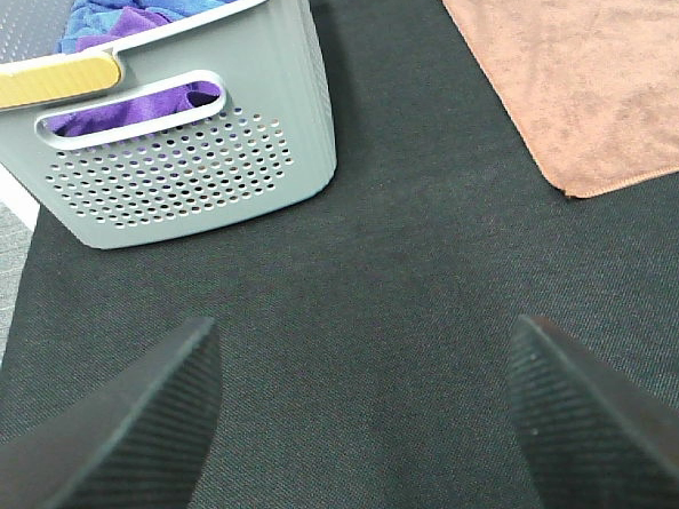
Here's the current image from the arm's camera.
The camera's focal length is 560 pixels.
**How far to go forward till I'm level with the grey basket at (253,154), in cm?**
about 29.3 centimetres

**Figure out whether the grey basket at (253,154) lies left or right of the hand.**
left

